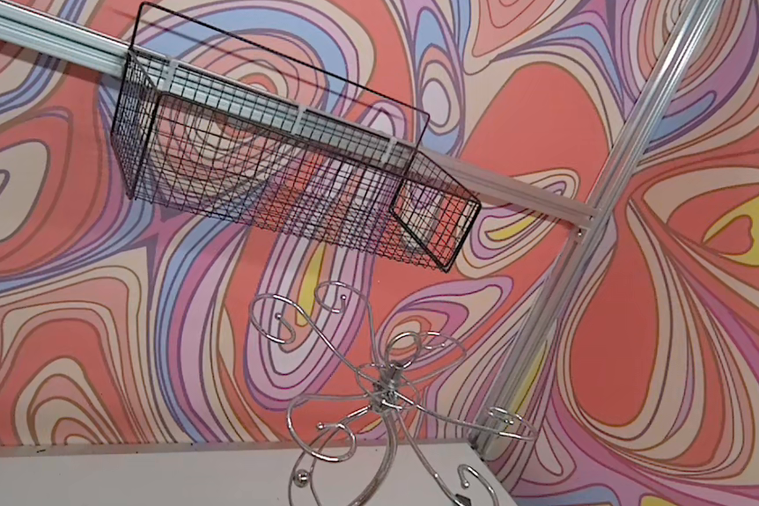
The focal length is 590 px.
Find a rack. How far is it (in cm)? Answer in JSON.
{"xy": [255, 140], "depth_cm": 71.6}
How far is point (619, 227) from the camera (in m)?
0.99
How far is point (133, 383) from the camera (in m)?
0.77
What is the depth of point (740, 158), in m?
0.84
